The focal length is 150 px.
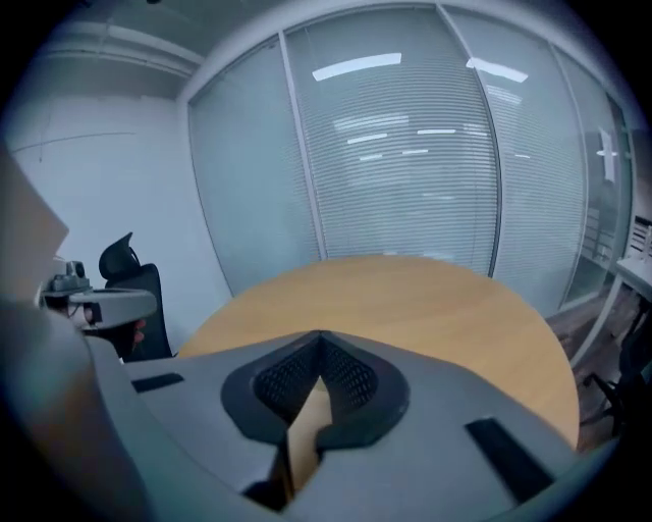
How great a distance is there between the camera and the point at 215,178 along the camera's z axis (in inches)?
39.44

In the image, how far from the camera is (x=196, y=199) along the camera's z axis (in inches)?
43.47

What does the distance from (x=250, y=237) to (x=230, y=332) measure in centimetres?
87.7

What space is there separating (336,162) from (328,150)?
0.084 metres

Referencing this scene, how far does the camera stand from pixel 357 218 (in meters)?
0.840

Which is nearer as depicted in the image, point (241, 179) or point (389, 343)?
point (389, 343)

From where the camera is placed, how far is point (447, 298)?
36.0cm

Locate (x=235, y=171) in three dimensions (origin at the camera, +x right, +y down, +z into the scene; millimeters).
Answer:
(-658, -626, 934)

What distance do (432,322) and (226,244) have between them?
146.6 centimetres

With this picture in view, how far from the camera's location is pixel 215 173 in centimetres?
98.5

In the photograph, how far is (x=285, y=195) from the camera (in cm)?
90.4

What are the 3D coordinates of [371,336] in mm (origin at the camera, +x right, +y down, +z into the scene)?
(98, 173, 310)

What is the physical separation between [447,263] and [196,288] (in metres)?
1.805

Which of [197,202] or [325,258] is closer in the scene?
[325,258]

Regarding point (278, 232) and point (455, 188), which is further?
point (278, 232)

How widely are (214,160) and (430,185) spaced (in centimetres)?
150.8

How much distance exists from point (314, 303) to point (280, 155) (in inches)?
34.42

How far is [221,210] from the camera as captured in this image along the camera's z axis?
1.094 meters

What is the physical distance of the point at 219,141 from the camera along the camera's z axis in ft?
2.854

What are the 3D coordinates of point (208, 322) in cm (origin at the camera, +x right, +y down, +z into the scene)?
(-39.6, 21.5, 41.8)

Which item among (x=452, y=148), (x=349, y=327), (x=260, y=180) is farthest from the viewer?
(x=260, y=180)

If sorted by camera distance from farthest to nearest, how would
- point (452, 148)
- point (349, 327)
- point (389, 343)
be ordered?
point (452, 148)
point (349, 327)
point (389, 343)

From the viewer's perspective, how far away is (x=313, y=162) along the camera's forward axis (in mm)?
787
